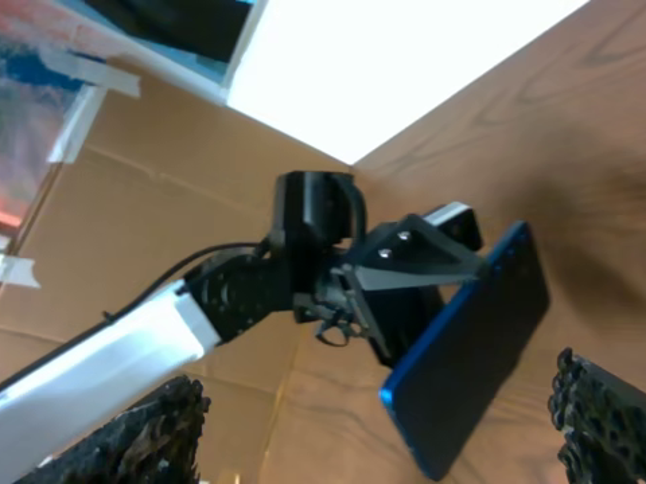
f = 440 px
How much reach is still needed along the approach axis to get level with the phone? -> 118mm
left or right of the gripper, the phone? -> right
